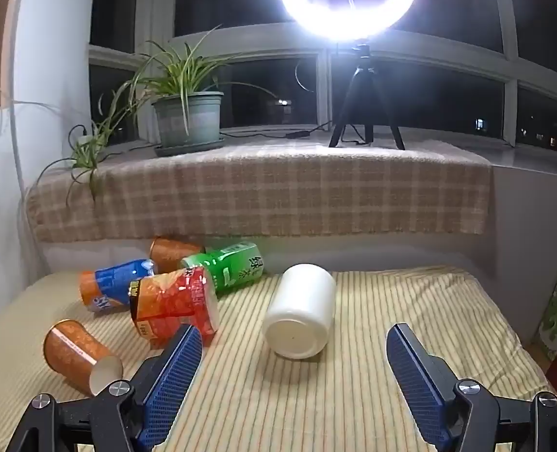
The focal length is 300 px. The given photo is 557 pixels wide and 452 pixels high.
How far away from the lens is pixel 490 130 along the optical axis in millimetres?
1077

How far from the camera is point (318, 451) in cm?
19.2

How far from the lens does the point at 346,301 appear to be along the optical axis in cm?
39.0

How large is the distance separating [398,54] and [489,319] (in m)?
1.095

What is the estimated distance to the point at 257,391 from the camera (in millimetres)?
259

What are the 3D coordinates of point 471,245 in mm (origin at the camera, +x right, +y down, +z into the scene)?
(348, 30, 458)

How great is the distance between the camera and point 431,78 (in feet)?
3.398

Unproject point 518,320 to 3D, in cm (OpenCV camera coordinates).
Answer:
(57.7, 21.8, 51.8)

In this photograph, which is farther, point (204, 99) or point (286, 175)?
point (204, 99)

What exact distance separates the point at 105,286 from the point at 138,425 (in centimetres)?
37.6

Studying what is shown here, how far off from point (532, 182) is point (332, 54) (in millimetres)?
877

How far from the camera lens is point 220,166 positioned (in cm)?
44.2

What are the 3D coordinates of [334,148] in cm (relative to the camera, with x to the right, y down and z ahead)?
(8.7, -12.3, 45.7)

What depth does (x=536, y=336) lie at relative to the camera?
0.514 metres

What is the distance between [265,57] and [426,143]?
794 millimetres

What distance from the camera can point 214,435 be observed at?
0.690ft

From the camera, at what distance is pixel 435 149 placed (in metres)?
0.468

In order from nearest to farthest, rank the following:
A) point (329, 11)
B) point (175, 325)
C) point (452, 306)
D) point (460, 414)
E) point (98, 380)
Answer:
1. point (460, 414)
2. point (98, 380)
3. point (175, 325)
4. point (452, 306)
5. point (329, 11)

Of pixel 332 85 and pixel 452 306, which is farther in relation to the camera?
pixel 332 85

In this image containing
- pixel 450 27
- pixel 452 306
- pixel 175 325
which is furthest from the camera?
pixel 450 27

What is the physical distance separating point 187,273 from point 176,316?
0.163 ft

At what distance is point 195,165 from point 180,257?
0.144 meters

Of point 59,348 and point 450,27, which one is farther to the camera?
point 450,27
